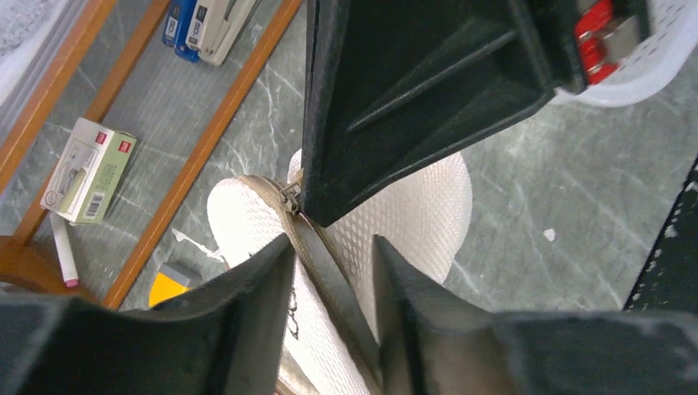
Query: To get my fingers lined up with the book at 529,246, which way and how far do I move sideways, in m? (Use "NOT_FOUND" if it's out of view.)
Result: NOT_FOUND
